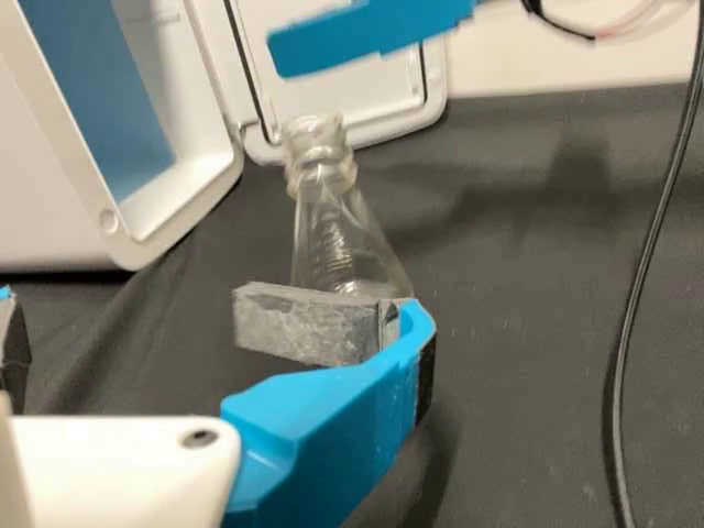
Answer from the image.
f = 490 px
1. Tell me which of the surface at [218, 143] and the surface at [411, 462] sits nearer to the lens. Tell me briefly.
The surface at [411, 462], I think.
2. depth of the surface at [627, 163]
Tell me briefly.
Roughly 44.5cm from the viewpoint.
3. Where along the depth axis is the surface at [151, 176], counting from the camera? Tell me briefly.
Roughly 57.4cm from the viewpoint.
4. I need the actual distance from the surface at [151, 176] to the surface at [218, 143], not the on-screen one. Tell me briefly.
Just about 8.7cm.
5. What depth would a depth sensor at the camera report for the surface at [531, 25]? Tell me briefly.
It's roughly 63.7cm from the lens.
